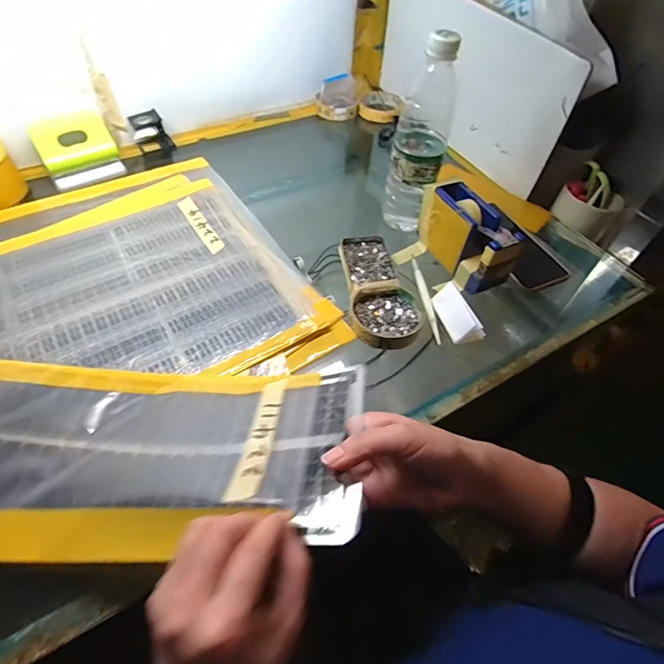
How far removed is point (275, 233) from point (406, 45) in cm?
45.6

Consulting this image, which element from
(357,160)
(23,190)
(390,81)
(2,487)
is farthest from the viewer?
(357,160)

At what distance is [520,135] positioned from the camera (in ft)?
1.975

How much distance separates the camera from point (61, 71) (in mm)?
739

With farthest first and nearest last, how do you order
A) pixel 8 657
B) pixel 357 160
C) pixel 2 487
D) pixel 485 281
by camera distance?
pixel 357 160 → pixel 485 281 → pixel 2 487 → pixel 8 657

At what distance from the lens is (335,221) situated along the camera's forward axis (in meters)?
1.016

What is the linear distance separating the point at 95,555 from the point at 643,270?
1.085 m

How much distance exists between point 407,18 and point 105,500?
84.5 cm

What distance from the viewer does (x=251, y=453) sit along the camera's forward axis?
32.1 cm

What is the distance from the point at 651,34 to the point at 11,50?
0.958 meters

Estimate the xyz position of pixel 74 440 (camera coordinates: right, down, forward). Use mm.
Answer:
(-230, 97, 368)

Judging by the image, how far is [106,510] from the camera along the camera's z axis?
0.992 ft

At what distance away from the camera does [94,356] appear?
426 mm

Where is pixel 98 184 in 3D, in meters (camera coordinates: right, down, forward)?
(-0.363, -0.230, 0.639)

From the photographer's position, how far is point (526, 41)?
53.2 centimetres

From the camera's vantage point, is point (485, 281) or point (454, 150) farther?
point (454, 150)

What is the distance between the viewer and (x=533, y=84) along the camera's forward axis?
21.57 inches

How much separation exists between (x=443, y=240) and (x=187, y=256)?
1.081 feet

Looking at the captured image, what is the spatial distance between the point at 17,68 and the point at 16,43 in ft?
0.122

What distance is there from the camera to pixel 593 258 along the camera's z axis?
584 millimetres

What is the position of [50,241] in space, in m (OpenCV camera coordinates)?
(-0.363, -0.117, 0.530)

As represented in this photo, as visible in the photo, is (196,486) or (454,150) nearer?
(196,486)
